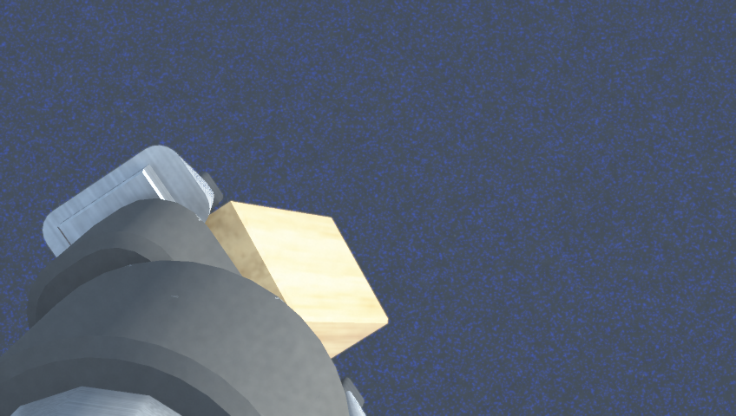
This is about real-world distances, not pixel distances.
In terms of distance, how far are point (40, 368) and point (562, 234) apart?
168.2 cm

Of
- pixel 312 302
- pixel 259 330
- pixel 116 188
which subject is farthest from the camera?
pixel 312 302

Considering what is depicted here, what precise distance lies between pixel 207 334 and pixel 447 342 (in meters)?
1.579

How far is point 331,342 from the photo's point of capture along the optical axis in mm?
524

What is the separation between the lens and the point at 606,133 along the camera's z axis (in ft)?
6.883

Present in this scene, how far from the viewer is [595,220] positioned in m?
2.028

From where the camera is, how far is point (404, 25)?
219.1 cm

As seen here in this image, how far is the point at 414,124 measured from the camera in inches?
82.89

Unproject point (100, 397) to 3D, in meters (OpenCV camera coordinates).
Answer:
(-0.045, 0.032, 0.348)

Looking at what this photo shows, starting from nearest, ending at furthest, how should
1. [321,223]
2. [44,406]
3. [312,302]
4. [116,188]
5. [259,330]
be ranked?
[44,406]
[259,330]
[116,188]
[312,302]
[321,223]

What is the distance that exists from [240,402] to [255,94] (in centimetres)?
178.7

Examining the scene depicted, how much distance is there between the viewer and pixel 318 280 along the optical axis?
0.505 metres

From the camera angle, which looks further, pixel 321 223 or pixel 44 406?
pixel 321 223

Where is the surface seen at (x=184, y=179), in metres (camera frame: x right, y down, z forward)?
(-0.040, -0.006, 0.445)

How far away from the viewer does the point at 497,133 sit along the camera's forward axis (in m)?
2.098

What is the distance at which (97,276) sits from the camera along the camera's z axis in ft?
1.330

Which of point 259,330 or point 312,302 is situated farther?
point 312,302

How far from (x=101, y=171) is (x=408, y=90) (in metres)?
0.328

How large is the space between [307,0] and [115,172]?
1.780m

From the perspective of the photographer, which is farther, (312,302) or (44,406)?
(312,302)

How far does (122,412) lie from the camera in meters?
0.342

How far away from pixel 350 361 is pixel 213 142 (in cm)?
30.3

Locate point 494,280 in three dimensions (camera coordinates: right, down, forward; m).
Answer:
(0.121, 0.070, 1.982)
